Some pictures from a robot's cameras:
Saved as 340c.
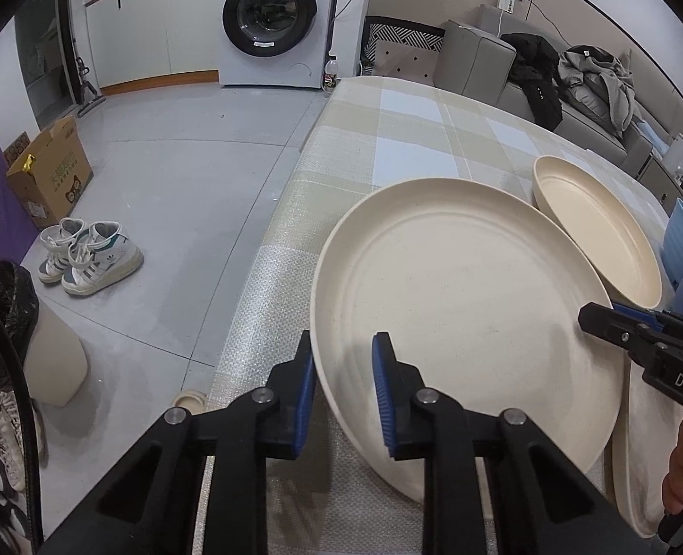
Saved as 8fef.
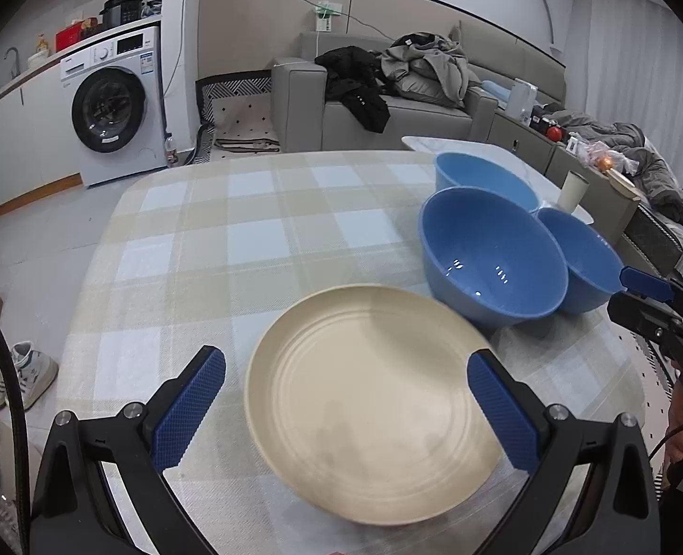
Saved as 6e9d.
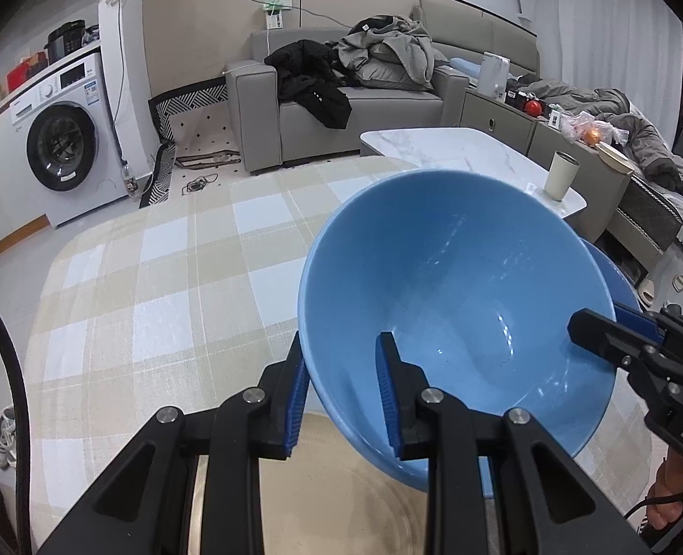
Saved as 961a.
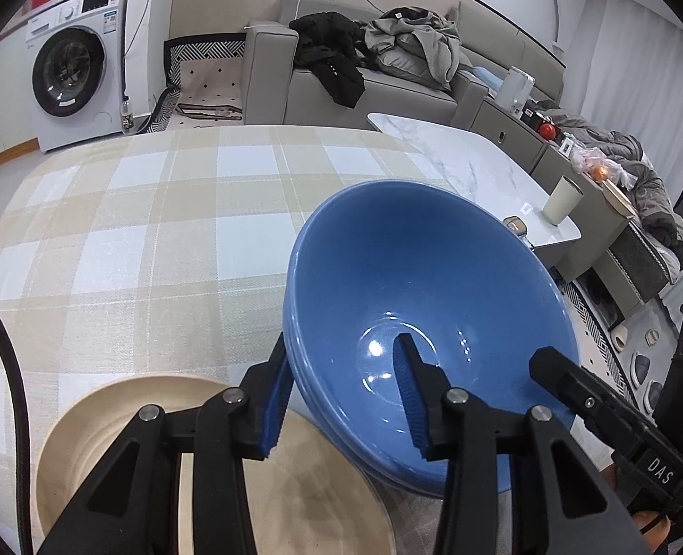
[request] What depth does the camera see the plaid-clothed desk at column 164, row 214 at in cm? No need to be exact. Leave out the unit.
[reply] 31
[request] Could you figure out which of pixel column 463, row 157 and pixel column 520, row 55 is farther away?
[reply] pixel column 520, row 55
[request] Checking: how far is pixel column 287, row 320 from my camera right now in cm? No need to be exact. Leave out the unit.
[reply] 11
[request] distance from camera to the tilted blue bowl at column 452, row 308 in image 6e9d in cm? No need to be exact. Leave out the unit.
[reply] 23
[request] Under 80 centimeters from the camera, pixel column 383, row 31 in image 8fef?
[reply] No
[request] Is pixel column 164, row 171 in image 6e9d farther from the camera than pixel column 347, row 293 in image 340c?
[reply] Yes
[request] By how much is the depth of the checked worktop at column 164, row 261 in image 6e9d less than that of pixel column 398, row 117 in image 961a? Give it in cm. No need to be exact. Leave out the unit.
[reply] 73
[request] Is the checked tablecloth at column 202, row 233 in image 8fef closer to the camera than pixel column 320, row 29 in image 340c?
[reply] Yes
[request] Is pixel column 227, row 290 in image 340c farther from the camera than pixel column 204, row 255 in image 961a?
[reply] Yes
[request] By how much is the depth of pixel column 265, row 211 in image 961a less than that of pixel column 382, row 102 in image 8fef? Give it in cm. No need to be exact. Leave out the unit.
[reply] 135
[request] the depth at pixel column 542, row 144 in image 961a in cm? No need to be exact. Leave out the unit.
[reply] 123
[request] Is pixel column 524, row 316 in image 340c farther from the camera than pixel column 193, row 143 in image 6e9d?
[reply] No
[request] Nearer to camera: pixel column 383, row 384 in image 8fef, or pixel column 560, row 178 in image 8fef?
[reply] pixel column 383, row 384 in image 8fef
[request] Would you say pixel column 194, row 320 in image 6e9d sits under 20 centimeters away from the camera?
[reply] No
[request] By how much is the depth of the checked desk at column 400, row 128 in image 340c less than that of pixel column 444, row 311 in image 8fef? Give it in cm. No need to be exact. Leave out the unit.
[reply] 5
